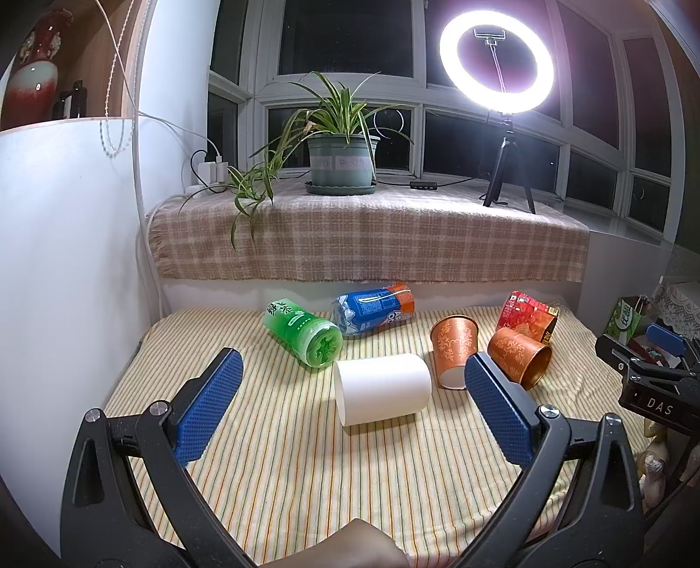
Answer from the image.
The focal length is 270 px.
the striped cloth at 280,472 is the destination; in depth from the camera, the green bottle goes closer
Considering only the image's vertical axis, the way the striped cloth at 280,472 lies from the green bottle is down.
